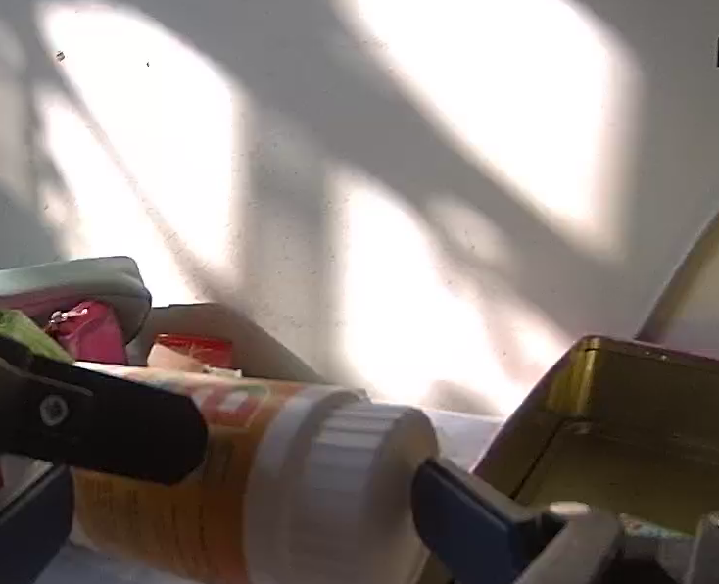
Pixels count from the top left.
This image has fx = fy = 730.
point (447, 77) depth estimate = 43.6 centimetres
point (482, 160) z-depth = 44.4 centimetres
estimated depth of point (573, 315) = 45.6 centimetres
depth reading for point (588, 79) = 41.4 centimetres
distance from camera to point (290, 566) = 11.9 centimetres
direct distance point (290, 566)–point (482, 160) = 36.0 centimetres
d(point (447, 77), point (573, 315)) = 16.8 centimetres
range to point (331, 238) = 48.3 centimetres
